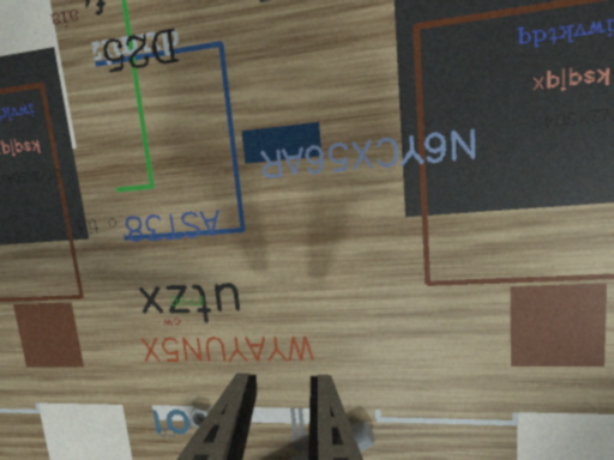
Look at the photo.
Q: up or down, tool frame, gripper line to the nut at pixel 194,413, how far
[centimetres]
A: 5.0 cm down
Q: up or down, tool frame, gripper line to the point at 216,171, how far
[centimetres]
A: 6.1 cm up
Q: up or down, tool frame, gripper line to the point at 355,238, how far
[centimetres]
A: 3.5 cm up
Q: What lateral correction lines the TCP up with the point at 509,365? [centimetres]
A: 8.8 cm right
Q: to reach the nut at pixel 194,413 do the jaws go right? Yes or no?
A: no
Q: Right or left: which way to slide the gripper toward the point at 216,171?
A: left
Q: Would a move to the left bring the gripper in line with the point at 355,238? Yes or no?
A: no
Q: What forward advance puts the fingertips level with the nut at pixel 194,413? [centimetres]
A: 4.0 cm
